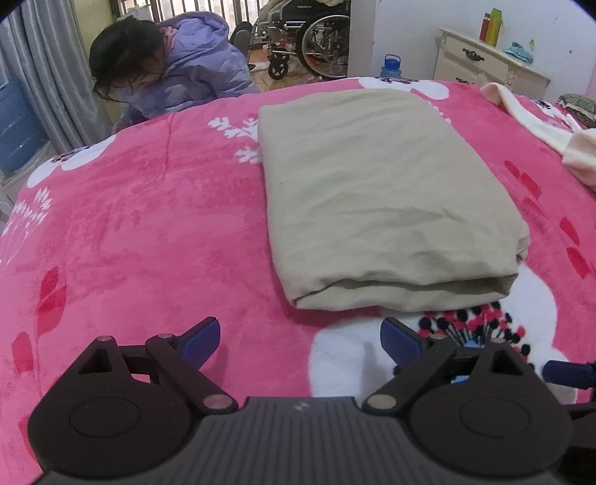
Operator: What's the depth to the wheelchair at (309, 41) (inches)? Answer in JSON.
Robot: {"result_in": 55.8}
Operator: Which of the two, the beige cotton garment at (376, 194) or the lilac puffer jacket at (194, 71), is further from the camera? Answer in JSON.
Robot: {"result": "lilac puffer jacket"}
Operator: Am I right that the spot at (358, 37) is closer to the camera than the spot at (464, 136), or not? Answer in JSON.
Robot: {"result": false}
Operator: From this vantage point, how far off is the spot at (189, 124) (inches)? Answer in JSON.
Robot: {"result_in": 13.7}
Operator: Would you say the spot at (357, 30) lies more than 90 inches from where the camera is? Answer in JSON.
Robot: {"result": false}
